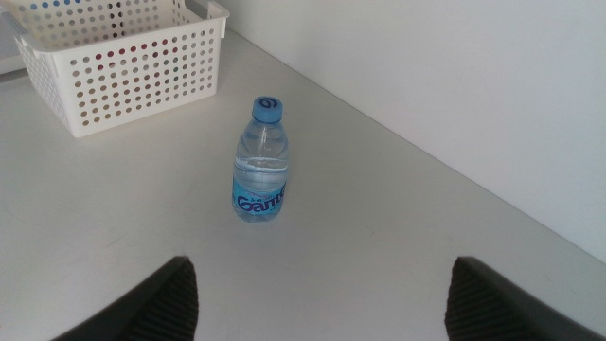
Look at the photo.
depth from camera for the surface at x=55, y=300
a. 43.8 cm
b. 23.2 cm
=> a
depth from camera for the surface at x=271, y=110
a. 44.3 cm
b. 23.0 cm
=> a
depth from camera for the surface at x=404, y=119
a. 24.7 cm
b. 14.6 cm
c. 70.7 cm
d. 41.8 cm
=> c
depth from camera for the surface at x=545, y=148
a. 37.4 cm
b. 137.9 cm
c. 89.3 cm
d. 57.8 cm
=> d
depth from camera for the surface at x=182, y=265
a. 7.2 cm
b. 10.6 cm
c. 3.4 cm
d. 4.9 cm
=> b
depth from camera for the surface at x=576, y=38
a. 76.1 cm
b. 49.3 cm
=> b
